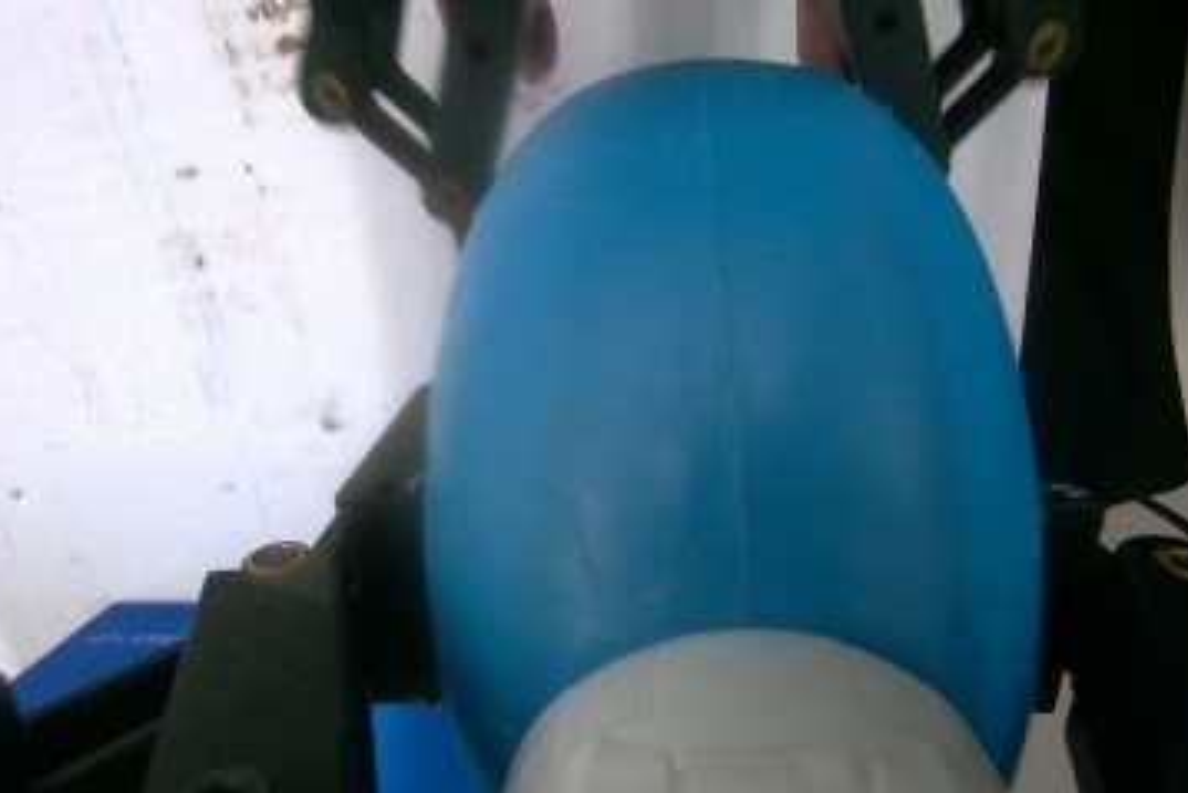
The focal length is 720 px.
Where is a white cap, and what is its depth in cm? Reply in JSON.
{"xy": [735, 711], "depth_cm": 5.4}
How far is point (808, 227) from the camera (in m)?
0.070
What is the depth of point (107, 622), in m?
0.313
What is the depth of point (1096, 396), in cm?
34.1
